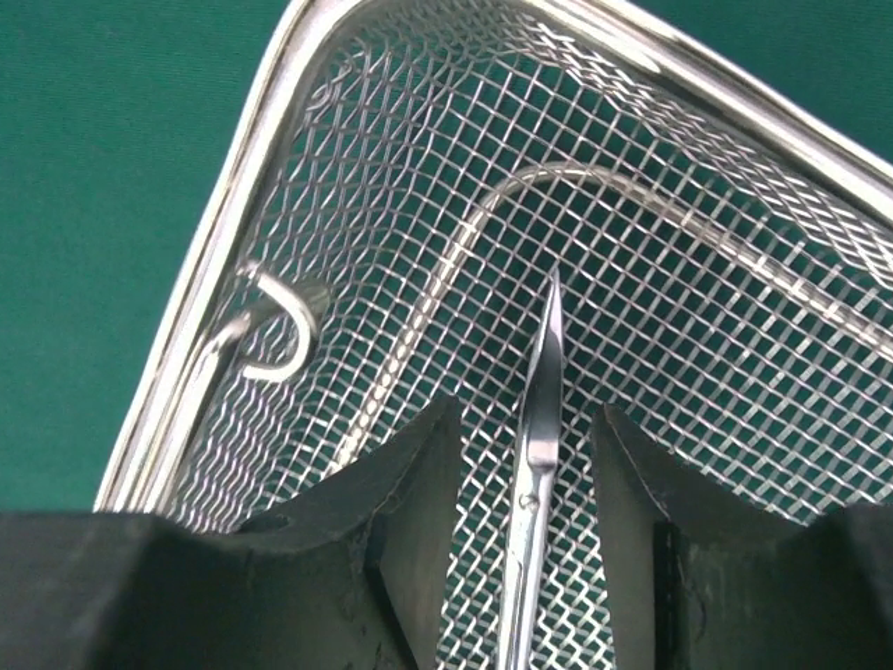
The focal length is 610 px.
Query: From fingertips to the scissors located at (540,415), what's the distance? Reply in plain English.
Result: From the end effector fingertips to the scissors located at (540,415) it is 0.5 cm.
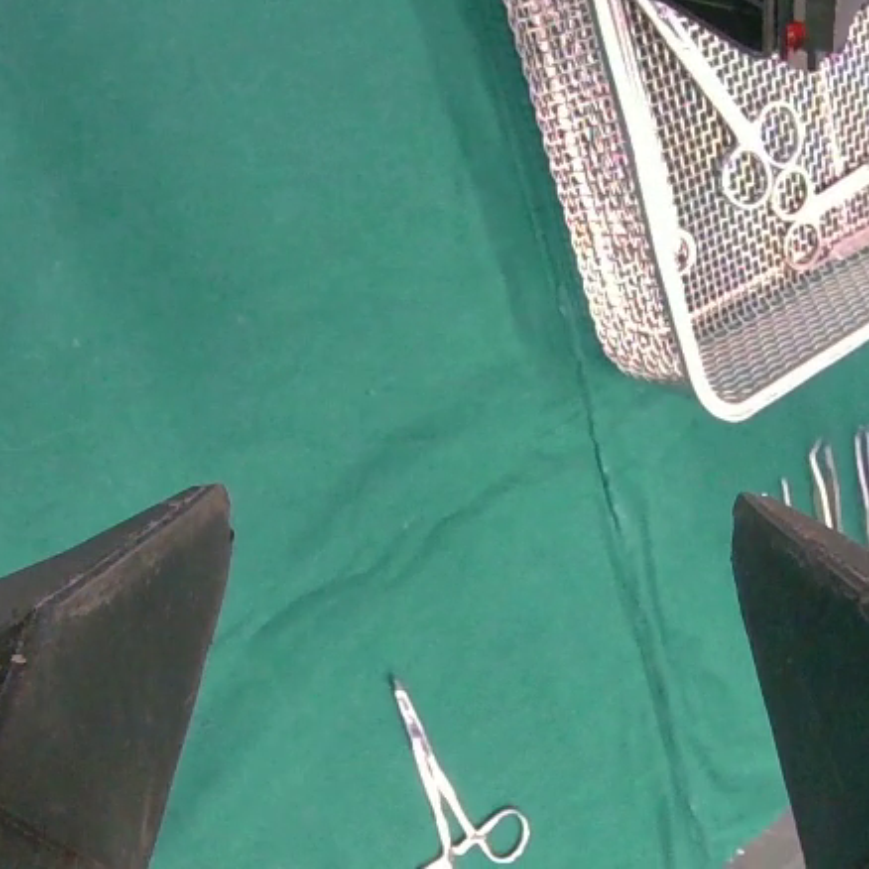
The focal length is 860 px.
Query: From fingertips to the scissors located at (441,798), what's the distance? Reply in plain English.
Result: From the end effector fingertips to the scissors located at (441,798) it is 28.2 cm.
